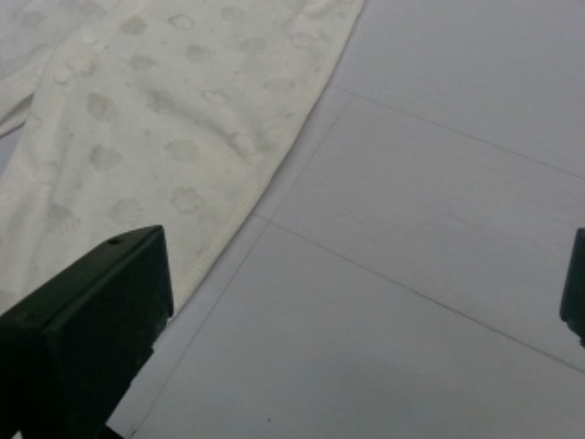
<question>does the camera sit more than 120 mm from the spot at (0, 295)
True or false?</question>
<answer>True</answer>
<question>Guess how far the spot at (503, 19) is from the lens. In millimeters, please. Answer in a sentence.</question>
<answer>The spot at (503, 19) is at a depth of 240 mm.</answer>
<question>Judging by depth only, is the spot at (289, 57) nearer to the viewer than the spot at (456, 143)? True or false?</question>
<answer>False</answer>
